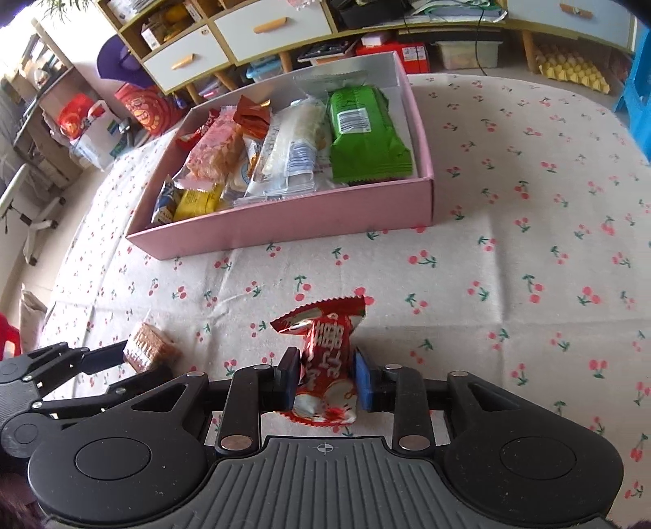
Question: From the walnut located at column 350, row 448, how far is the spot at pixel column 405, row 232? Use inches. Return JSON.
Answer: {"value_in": null}

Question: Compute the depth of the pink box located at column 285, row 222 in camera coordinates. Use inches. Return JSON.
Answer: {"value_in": 7.8}

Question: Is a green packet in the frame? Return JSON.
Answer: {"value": true}

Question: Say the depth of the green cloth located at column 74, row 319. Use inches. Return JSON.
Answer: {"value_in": null}

